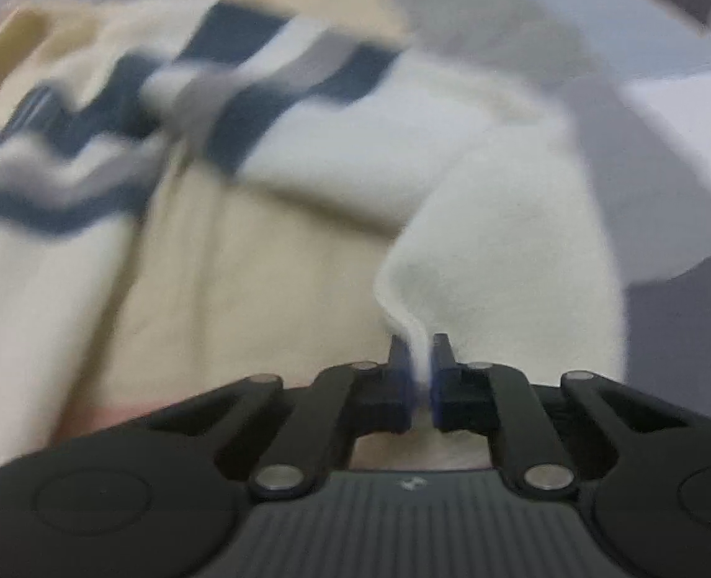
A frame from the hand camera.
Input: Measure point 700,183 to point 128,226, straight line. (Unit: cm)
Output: about 30.7 centimeters
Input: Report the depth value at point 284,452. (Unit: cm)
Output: about 6.8 centimeters
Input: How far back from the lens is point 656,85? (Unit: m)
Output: about 0.264 meters
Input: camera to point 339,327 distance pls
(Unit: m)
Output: about 0.180 meters
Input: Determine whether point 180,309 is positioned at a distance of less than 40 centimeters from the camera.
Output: yes
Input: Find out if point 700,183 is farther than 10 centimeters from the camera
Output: yes
